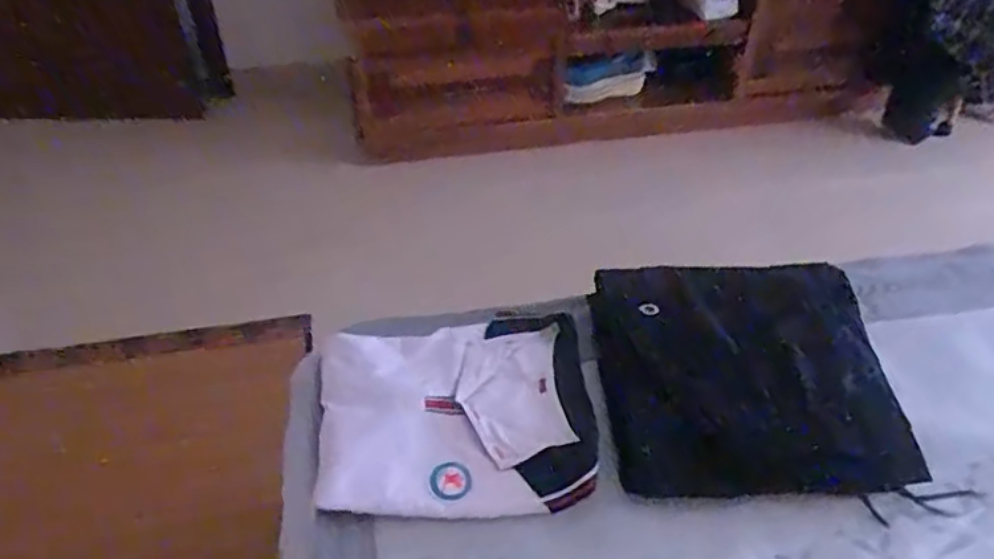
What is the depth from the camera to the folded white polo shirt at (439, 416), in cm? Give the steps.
Opposite edges: (322, 418), (596, 420)
Real size parallel to the image plane ≈ 30.3 cm
Size in the image = √((596 - 322)² + (420 - 418)²) = 274 px
Focal length ≈ 740 px
Depth = focal length · real size / size in the image = 740 · 30.3 / 274 = 81.8 cm
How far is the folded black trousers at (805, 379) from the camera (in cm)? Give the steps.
Opposite edges: (625, 491), (973, 491)
Real size parallel to the image plane ≈ 39.6 cm
Size in the image = 973 - 625 = 348 px
Depth = focal length · real size / size in the image = 740 · 39.6 / 348 = 84.2 cm
